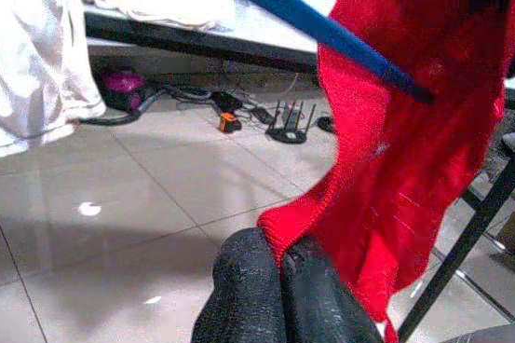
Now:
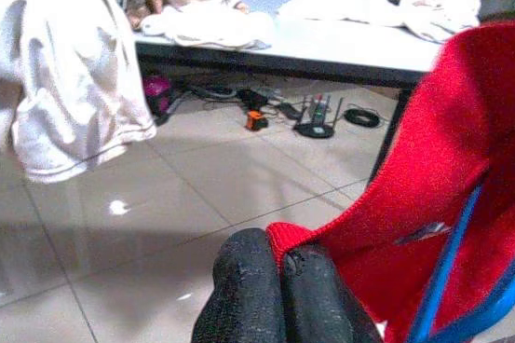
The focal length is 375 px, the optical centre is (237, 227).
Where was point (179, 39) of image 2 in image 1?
[134, 14]
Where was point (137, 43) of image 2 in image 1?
[88, 13]
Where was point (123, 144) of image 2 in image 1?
[68, 123]
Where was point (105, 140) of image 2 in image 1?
[51, 118]
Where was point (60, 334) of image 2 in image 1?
[7, 333]
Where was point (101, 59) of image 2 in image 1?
[46, 28]
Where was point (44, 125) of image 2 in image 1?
out of view
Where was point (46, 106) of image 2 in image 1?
out of view
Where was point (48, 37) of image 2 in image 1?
out of view
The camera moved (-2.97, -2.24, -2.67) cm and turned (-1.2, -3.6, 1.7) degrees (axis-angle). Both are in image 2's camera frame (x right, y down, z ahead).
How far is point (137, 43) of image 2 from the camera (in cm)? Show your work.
Match in image 1: (88, 13)
Lens distortion: small
Corrected for the turn = (88, 13) rotated by (1.2, 3.6, -1.7) degrees = (107, 12)
Shift in y = 12 - 43 = -31 px
Pixels from centre = 12 - 227 = -215 px
Depth = (focal length · move down - pixels from centre · move ahead) / shift = (375 · (-2.24) - (-215) · (-2.67)) / (-31) = (-840 - 574.05) / (-31) = -1414.05 / (-31) = 45.6 cm
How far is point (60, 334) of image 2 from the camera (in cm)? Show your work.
Match in image 1: (7, 333)
Lens distortion: small
Corrected for the turn = (7, 333) rotated by (1.2, 3.6, -1.7) degrees = (42, 327)
Shift in x = 42 - 60 = -18 px
Pixels from centre = 42 - 237 = -195 px
Depth = (focal length · move right - pixels from centre · move ahead) / shift = (375 · (-2.97) - (-195) · (-2.67)) / (-18) = (-1113.75 - 520.65) / (-18) = -1634.4 / (-18) = 90.8 cm
